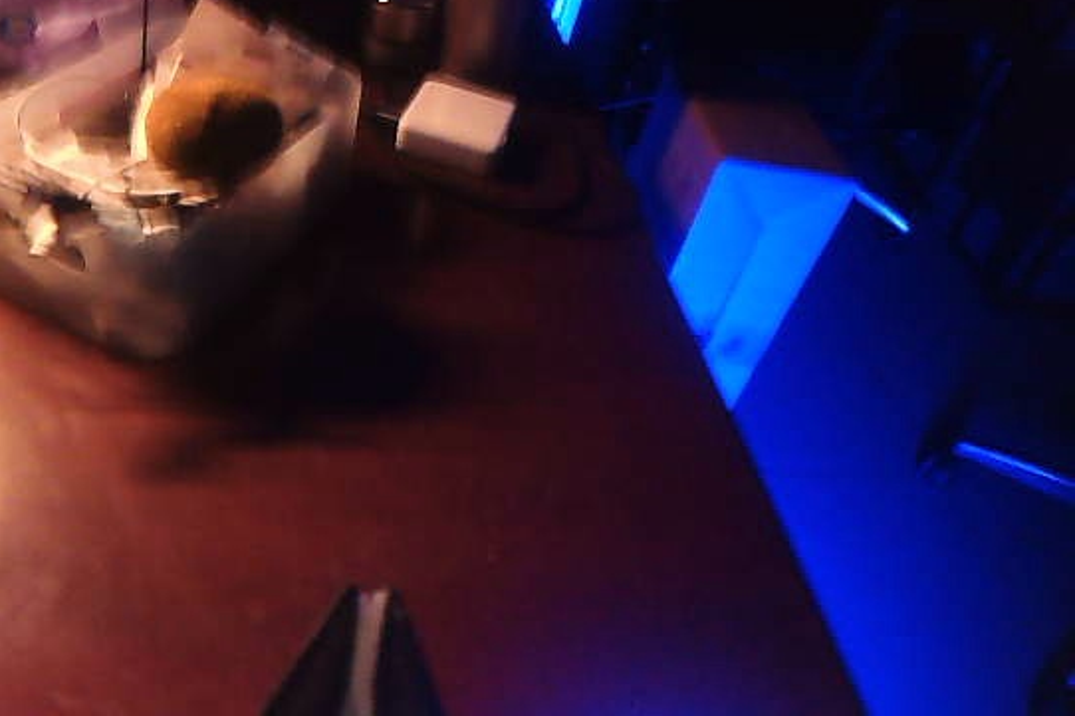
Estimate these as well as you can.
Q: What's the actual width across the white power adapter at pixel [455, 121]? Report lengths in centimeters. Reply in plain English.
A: Width-wise, the white power adapter at pixel [455, 121] comes in at 8.0 cm.
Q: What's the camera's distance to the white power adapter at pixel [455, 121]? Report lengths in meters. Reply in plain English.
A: The distance between the lens and the white power adapter at pixel [455, 121] is 0.684 m.
